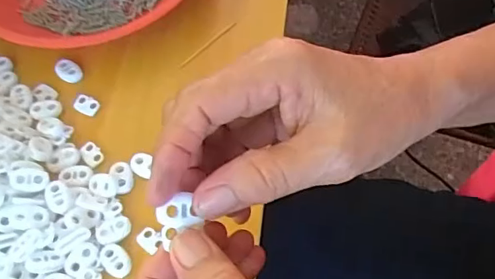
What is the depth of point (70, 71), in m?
0.382
